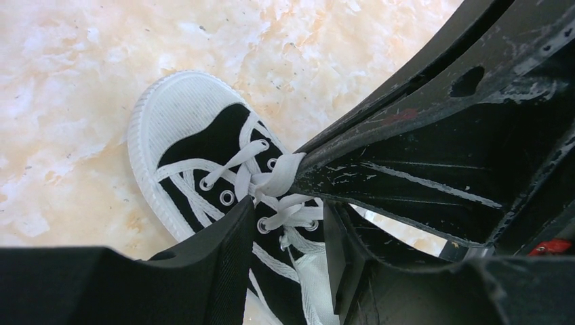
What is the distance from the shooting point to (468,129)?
89mm

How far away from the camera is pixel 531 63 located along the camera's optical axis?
61 millimetres

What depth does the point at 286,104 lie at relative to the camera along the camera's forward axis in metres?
0.27

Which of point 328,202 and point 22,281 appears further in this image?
point 328,202

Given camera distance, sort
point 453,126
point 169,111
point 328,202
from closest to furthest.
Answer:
point 453,126
point 328,202
point 169,111

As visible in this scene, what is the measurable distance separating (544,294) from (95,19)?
0.958 feet

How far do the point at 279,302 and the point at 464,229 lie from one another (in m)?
0.11

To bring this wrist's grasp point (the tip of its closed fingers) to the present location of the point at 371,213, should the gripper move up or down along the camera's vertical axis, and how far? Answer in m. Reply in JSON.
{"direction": "down", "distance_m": 0.027}

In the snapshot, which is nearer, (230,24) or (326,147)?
(326,147)

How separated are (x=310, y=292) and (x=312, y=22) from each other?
26.0 cm

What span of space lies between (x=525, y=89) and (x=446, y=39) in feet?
0.10

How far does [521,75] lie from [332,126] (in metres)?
0.07

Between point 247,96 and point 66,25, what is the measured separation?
0.466ft

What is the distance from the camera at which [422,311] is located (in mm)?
44

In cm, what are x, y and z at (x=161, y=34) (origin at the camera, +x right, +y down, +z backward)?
(-10.8, -10.6, -24.0)

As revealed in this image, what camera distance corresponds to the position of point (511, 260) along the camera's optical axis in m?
0.03

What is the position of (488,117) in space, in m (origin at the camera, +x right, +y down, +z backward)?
(0.057, -0.013, -0.085)

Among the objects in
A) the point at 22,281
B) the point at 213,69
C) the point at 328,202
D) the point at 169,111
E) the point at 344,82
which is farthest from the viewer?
the point at 344,82

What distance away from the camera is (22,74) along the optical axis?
0.20 m

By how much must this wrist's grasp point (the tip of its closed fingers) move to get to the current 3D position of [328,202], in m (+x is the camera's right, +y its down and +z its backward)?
(0.016, -0.001, 0.018)

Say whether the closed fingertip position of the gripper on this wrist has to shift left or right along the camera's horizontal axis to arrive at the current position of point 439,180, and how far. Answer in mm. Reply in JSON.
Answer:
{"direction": "right", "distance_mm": 51}

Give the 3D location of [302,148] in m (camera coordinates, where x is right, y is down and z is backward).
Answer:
(0.004, -0.006, -0.130)

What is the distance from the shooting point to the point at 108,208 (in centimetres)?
19.4

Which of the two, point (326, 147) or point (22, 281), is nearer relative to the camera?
point (22, 281)

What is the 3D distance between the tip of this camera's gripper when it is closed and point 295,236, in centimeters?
2.7

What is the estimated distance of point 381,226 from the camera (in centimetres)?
26.7

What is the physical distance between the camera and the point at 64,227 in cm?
18.3
